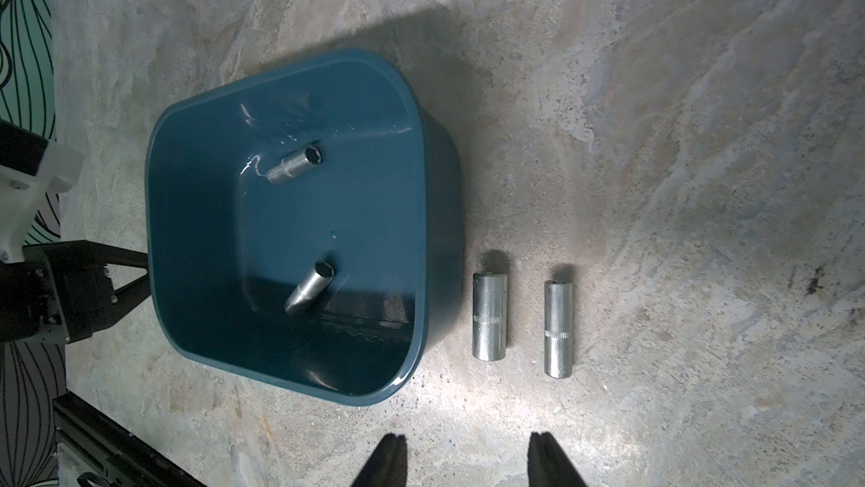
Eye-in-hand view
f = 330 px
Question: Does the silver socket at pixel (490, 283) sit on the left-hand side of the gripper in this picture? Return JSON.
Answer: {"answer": false}

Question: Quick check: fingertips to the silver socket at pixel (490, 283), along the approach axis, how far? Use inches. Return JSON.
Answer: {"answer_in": 3.7}

